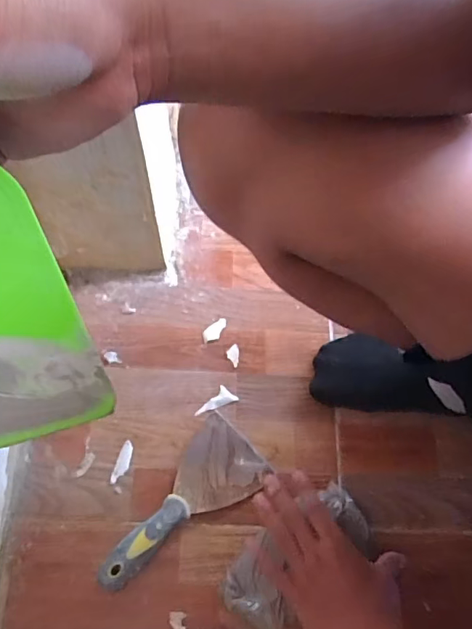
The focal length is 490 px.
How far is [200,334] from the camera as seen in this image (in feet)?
2.01

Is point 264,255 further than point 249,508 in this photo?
No

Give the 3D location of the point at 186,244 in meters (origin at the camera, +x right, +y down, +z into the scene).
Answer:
(-0.067, -0.094, 0.664)

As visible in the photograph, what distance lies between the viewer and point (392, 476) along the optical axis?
1.832ft

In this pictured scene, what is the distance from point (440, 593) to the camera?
506 mm

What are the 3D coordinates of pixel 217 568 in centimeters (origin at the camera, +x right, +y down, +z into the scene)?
(-1.9, 26.6, 50.7)

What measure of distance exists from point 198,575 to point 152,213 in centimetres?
38.3

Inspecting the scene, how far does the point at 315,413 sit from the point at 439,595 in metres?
0.22

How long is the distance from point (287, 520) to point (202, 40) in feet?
1.34

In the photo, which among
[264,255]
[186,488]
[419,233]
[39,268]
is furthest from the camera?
[186,488]

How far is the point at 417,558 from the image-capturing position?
0.52m

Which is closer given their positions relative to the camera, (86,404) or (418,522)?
(86,404)

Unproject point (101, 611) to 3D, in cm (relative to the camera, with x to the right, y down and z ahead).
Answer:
(-13.5, 29.8, 48.3)

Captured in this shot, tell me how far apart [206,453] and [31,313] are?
0.43m

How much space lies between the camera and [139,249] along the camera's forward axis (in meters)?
0.59

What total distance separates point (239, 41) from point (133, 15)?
0.05 metres

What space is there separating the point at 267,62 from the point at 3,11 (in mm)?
113

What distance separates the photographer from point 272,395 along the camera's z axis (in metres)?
0.58

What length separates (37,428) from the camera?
15.1 cm

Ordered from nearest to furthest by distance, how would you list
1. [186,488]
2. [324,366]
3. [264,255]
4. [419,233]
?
[419,233]
[264,255]
[186,488]
[324,366]

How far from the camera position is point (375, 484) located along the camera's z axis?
0.55 metres

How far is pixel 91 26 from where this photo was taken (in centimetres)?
14.1

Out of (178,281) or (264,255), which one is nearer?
(264,255)
